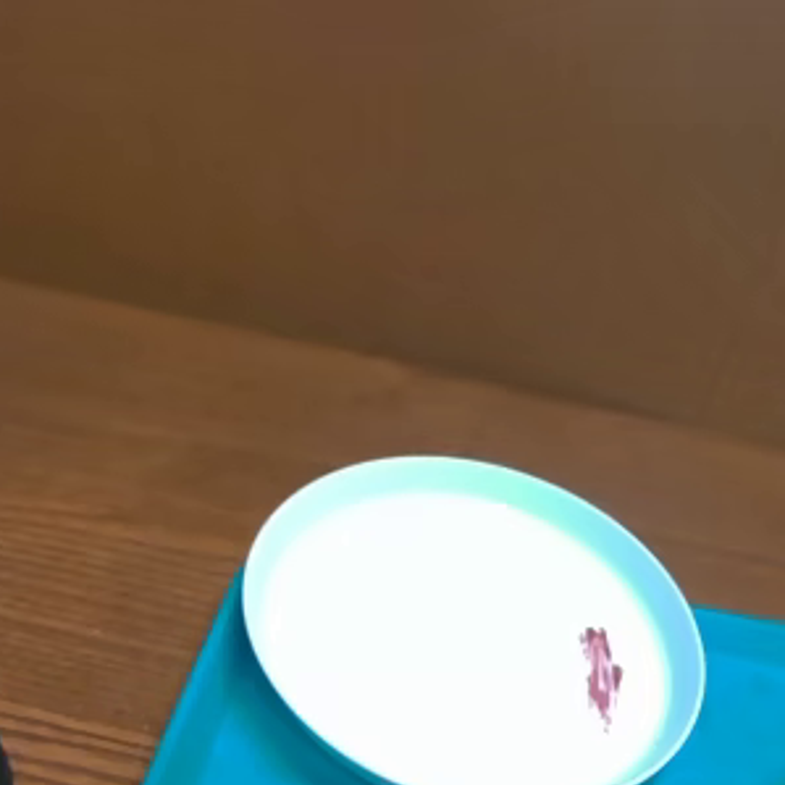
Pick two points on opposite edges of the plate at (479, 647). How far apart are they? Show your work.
Actual size: about 18.2 cm
Edge pixels: (241, 596), (702, 672)
Size in pixels = sqrt((702 - 241)^2 + (672 - 596)^2) = 467 px
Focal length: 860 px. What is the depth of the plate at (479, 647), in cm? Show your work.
Distance from the camera = focal length * actual size / size in pixels = 860 * 18.2 / 467 = 33.5 cm
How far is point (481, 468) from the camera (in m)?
0.407
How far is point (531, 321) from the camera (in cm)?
59.8
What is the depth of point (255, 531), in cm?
40.7
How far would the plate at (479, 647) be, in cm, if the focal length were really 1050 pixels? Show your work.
Distance from the camera = focal length * actual size / size in pixels = 1050 * 18.2 / 467 = 40.9 cm
